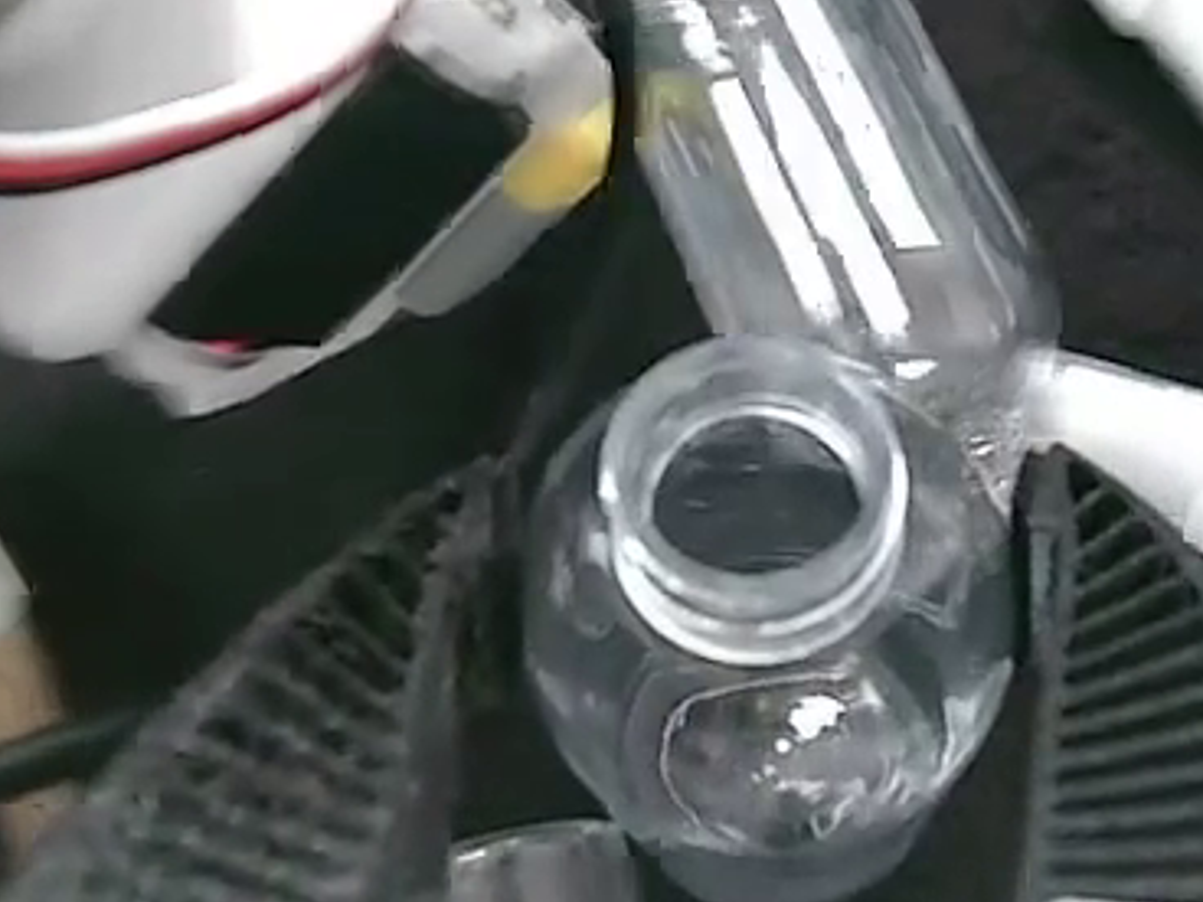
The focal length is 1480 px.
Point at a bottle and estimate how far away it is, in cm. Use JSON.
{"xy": [825, 184], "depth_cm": 19.9}
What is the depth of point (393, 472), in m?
0.216
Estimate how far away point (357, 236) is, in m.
0.138
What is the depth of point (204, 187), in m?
0.114
